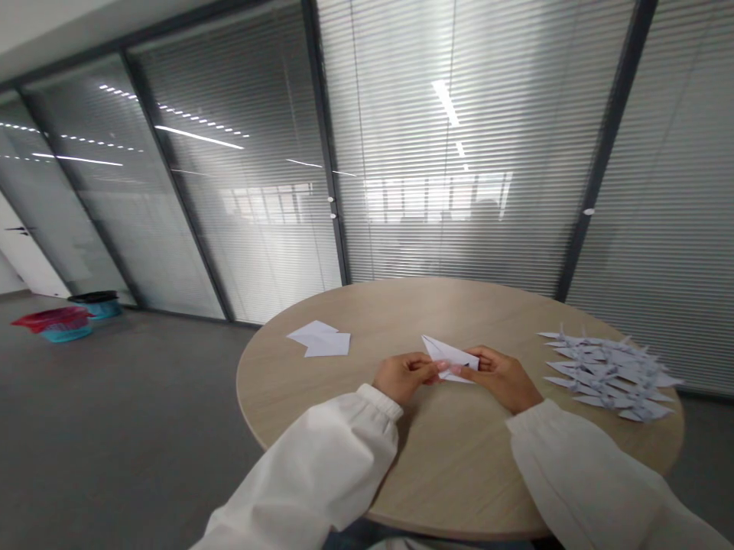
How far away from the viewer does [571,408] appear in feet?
1.072

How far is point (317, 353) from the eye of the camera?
1.672 feet

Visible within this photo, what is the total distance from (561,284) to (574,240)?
0.263 m

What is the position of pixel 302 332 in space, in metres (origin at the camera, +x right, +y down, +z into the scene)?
(-0.149, 0.182, 0.596)

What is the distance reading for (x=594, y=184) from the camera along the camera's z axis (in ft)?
2.721

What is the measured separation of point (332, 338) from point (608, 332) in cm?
60.6

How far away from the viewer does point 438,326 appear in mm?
587

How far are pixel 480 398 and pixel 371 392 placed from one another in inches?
7.37

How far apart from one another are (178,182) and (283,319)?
168.7 cm

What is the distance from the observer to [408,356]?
34.3 cm

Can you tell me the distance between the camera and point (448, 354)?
1.103ft

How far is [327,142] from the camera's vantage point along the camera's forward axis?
3.826ft

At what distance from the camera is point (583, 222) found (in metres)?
0.892

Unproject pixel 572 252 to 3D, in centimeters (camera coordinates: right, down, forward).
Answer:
(86.6, -12.4, 94.2)

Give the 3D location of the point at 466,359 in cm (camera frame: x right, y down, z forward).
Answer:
(14.1, 15.8, 33.1)

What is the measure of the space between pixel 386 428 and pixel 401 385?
6.0 centimetres

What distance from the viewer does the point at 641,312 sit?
91.7 centimetres
